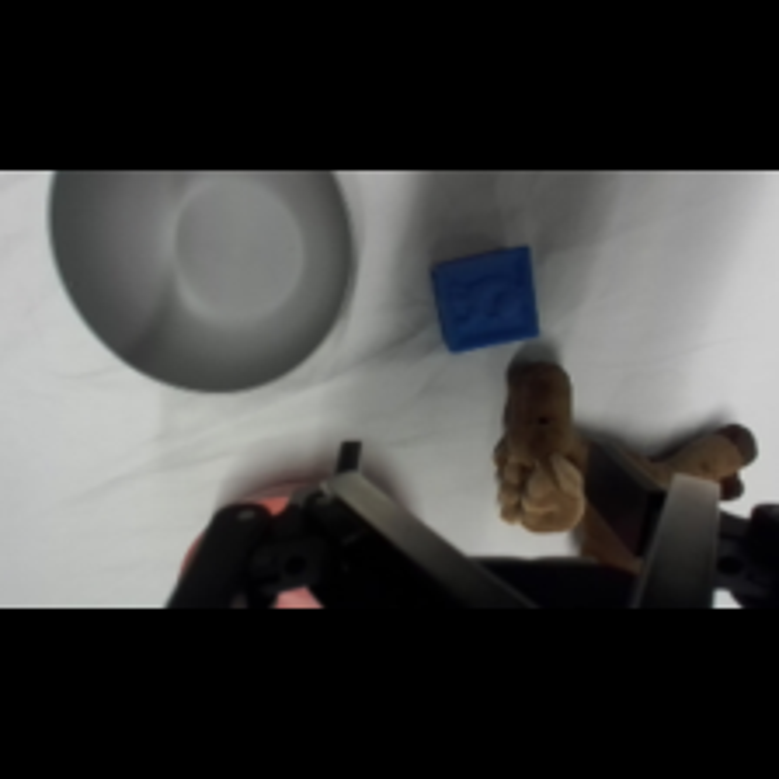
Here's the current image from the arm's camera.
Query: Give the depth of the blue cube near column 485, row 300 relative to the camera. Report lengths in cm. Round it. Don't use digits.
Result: Twenty-six centimetres.
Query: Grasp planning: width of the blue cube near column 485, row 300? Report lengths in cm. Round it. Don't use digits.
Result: Six centimetres.
